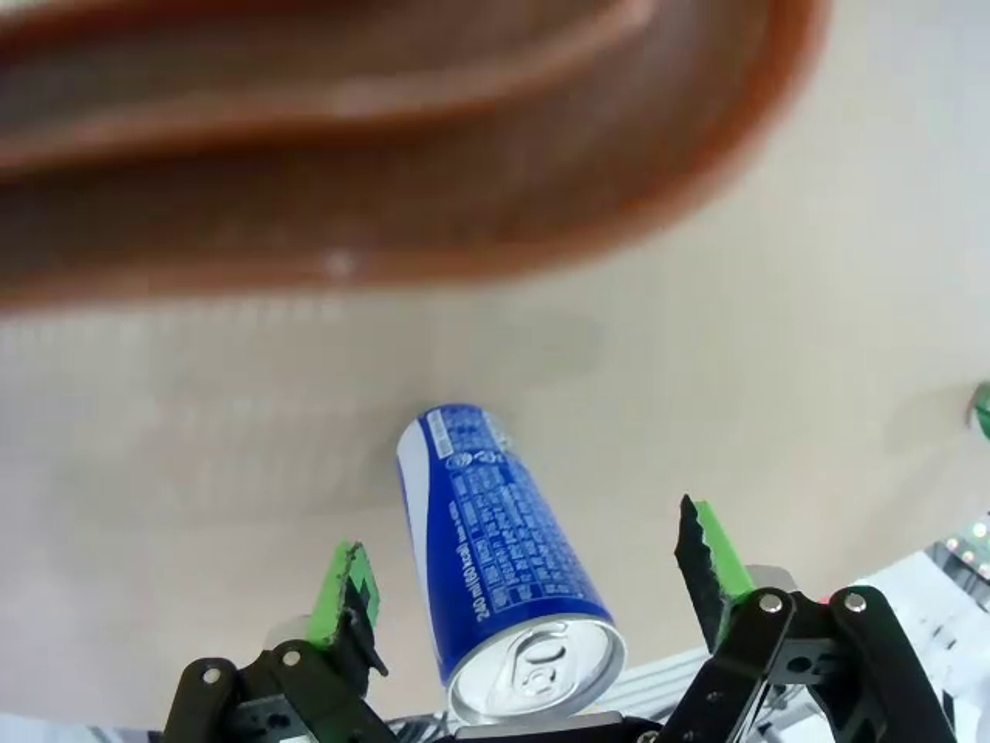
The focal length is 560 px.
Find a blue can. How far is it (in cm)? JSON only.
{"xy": [503, 565], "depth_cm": 14.8}
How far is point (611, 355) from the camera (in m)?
0.260
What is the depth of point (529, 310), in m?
0.242
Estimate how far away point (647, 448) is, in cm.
28.6
